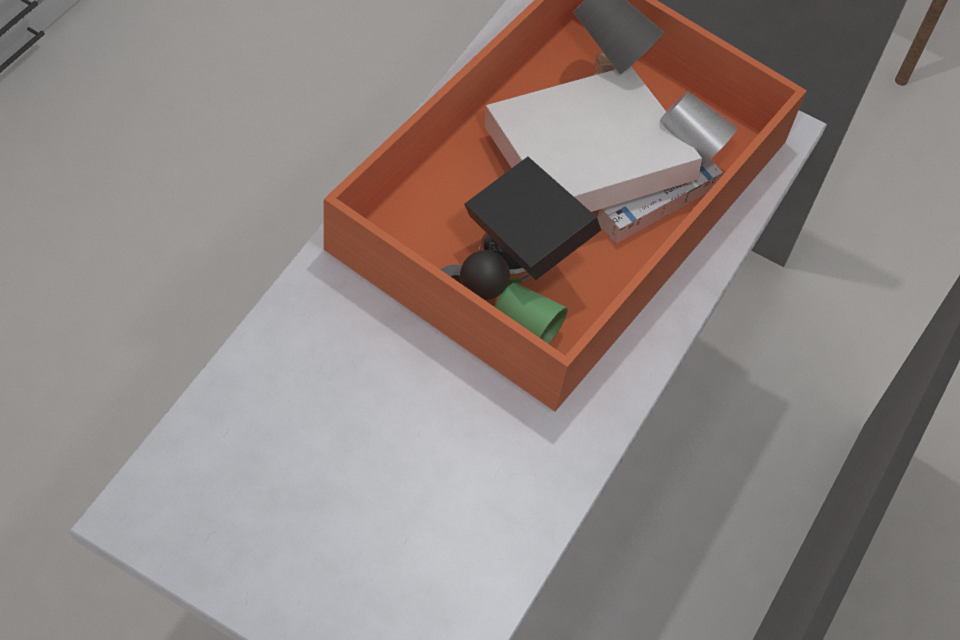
Query: Checking: how far is the cup at <532, 311> from my camera right now, in m?
Result: 2.03 meters
Query: Find the depth of the block at <603, 64>. (in m)
Result: 2.33 meters
Query: How far does the camera sit from the spot at <98, 473>, in m?
Result: 2.70 meters
